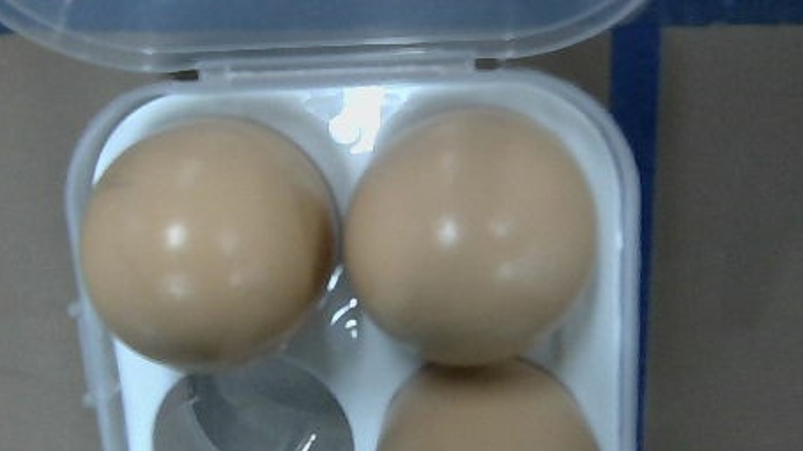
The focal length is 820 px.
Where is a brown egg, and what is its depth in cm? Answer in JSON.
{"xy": [207, 234], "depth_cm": 12.3}
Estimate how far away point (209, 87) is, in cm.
14.2
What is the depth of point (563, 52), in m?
0.171
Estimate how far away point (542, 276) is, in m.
0.125
